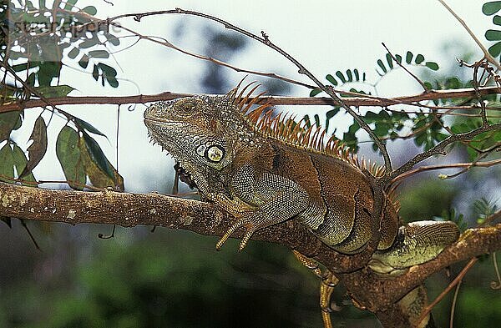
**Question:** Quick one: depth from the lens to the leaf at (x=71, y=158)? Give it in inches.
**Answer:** About 42.1 inches

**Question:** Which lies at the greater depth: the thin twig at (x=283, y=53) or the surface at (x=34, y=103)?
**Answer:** The surface at (x=34, y=103)

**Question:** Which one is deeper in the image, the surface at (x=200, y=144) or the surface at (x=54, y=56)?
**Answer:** The surface at (x=54, y=56)

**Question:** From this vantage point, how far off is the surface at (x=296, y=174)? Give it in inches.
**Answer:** About 38.2 inches

